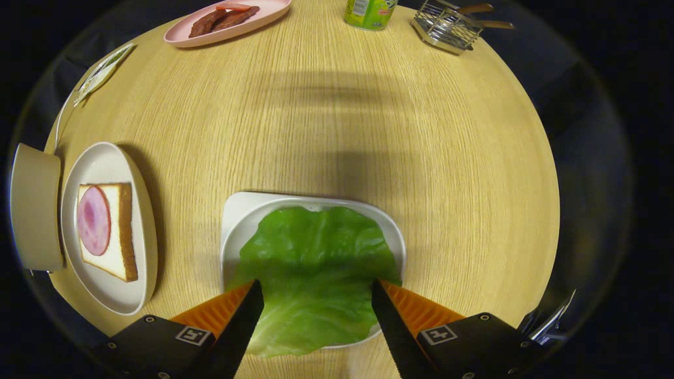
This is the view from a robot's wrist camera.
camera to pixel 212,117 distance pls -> Approx. 16.9 centimeters
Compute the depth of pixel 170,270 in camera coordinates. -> Approx. 14.0 centimeters
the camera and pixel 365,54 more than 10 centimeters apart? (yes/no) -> Yes
